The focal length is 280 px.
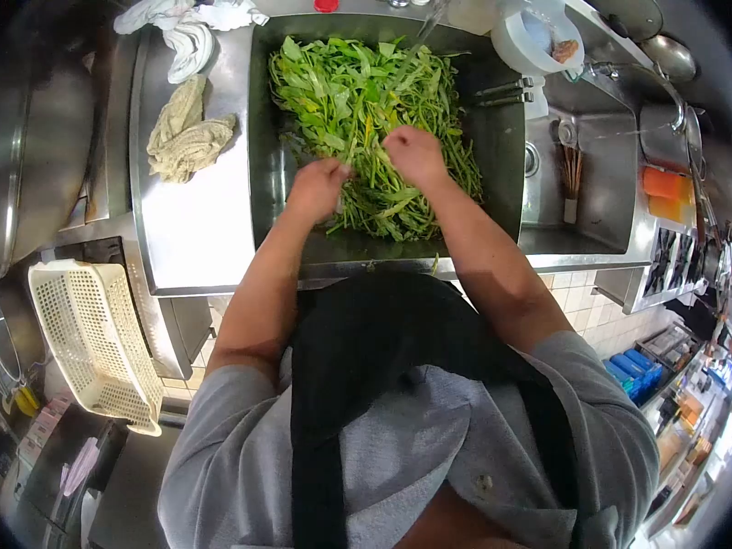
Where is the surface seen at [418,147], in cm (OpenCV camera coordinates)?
(7.8, -18.7, 38.1)

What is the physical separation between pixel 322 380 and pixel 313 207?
0.236m

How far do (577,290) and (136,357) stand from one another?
7.718ft

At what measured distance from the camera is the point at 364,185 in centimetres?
62.4

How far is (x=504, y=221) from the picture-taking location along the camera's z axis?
1.805 ft

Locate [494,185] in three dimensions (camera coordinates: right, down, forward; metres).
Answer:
(0.295, -0.204, 0.574)

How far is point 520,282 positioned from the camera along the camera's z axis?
307 mm

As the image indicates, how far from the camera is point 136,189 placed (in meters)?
0.365

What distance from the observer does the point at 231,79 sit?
0.342m

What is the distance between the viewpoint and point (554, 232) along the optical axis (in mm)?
849

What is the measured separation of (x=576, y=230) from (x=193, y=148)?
115.0 cm

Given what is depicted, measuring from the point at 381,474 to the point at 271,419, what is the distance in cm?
9.6

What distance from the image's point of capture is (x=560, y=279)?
62.18 inches

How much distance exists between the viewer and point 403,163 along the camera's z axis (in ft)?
1.303

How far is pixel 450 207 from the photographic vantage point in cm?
37.3

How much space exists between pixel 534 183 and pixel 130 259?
3.808 ft

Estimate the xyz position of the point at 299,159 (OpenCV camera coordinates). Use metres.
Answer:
(-0.175, -0.306, 0.693)

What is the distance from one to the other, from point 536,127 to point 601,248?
1.746 feet
